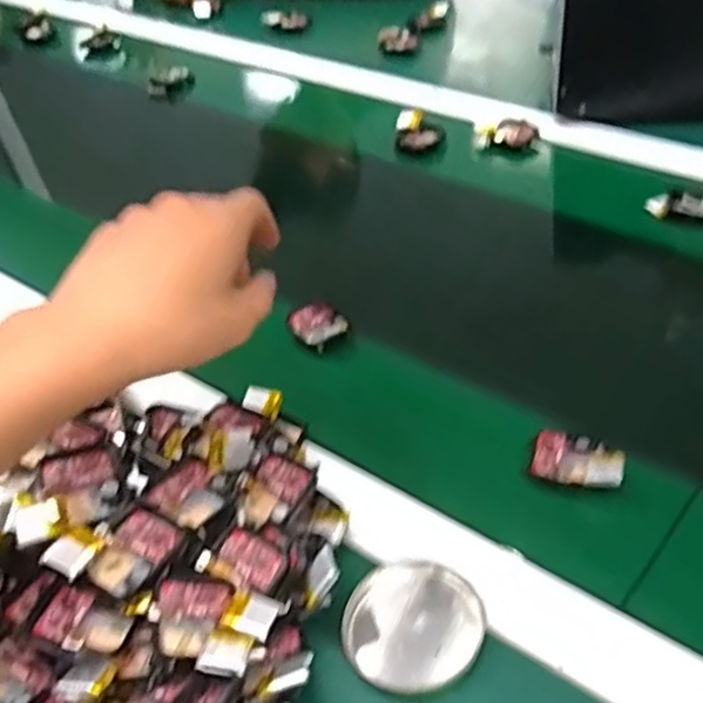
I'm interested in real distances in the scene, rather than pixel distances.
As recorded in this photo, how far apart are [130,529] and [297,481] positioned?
83 millimetres

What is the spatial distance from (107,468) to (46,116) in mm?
1144

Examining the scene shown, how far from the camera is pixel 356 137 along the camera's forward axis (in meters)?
1.395

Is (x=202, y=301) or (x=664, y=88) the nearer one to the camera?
(x=202, y=301)

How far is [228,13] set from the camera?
1.086m

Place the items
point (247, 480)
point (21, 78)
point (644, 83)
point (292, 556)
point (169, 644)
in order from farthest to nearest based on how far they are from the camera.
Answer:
point (21, 78)
point (644, 83)
point (247, 480)
point (292, 556)
point (169, 644)

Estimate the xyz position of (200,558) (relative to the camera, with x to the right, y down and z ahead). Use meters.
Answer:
(-0.070, 0.096, 0.361)

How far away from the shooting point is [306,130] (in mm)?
1402

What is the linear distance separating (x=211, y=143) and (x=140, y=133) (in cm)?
11.6

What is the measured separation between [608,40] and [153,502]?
55.6 cm

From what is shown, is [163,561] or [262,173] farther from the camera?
[262,173]

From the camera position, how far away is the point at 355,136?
4.575 feet

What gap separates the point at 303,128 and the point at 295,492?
1.107 metres

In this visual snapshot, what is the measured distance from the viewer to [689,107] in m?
0.708

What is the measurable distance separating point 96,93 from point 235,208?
103.9 centimetres

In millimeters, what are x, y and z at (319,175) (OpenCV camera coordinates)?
(-53, -310, 1424)

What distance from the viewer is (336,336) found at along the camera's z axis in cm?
53.2

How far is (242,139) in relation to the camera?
1.402 m

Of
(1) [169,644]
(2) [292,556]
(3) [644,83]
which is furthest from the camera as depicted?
(3) [644,83]

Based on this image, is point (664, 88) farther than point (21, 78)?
No

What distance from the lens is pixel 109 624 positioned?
0.338m

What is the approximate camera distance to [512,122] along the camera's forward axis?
73.6 cm

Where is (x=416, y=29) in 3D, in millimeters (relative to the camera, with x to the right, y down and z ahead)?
(77, -370, 930)
